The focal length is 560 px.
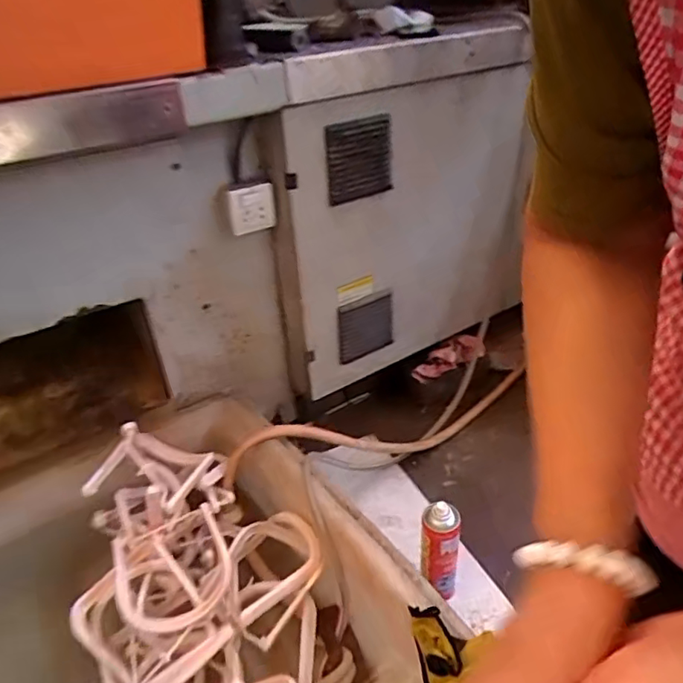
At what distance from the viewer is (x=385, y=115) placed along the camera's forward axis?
111.7 cm

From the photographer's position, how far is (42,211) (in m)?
1.024

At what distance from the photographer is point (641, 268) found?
1.106ft

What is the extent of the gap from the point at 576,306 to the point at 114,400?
1.042 metres

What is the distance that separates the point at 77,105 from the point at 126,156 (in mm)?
153

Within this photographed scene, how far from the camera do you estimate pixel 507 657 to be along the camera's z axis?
27.2 cm

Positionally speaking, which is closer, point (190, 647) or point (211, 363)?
point (190, 647)

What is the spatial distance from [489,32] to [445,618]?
1124mm

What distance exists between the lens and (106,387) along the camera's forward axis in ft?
3.906

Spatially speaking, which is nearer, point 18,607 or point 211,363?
point 18,607

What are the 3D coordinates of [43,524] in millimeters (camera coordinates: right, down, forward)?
(-567, 348, 1064)

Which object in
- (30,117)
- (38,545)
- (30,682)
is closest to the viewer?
(30,117)

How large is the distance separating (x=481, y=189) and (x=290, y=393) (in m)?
0.673

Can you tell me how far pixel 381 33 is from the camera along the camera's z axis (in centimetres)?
121.8

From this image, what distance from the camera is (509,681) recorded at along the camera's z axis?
265 millimetres

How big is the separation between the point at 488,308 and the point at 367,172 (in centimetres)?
59.9

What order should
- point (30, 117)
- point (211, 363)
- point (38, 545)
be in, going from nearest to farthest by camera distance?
point (30, 117) < point (38, 545) < point (211, 363)

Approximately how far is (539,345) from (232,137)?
0.842 metres

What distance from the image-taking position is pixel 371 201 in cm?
120.4

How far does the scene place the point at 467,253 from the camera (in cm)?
143.7

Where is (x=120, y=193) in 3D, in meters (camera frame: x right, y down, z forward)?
(-0.416, -0.280, 1.054)

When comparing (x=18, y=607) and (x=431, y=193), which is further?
(x=431, y=193)

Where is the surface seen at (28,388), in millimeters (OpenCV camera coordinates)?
(-647, 98, 1155)
